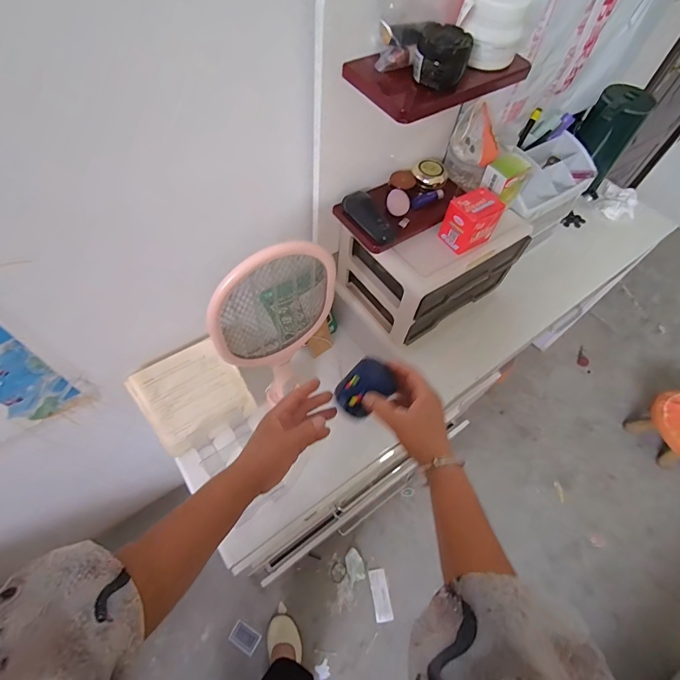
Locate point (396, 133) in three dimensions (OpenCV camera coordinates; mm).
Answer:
(113, -413, 755)

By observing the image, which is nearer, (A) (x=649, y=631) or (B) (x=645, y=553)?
(A) (x=649, y=631)

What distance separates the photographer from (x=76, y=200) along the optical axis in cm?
51.5

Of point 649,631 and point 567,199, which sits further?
point 649,631

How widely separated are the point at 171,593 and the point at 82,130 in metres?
0.545

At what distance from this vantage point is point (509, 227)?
30.53 inches

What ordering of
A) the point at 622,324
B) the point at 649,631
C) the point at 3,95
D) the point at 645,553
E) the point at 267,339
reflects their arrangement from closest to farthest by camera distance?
the point at 3,95, the point at 267,339, the point at 649,631, the point at 645,553, the point at 622,324

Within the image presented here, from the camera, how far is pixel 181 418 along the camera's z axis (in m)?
0.792

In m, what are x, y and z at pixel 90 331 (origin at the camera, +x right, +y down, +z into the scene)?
(-0.430, -0.015, 0.649)

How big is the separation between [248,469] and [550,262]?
0.960 metres

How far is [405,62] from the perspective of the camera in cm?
50.2

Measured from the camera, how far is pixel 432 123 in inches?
29.10

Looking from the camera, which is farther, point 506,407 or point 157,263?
point 506,407

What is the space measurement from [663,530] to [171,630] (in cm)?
164.4

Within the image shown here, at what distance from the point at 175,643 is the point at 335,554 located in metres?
0.515

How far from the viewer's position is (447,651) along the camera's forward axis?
34.0cm

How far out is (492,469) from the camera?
1.449 m

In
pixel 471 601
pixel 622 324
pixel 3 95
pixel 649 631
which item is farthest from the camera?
pixel 622 324

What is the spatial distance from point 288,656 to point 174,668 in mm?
328

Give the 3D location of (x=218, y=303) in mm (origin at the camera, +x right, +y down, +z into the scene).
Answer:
(-165, -49, 513)

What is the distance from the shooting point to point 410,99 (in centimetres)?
51.6

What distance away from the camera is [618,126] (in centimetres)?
101.9

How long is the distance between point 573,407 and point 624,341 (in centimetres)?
40.0
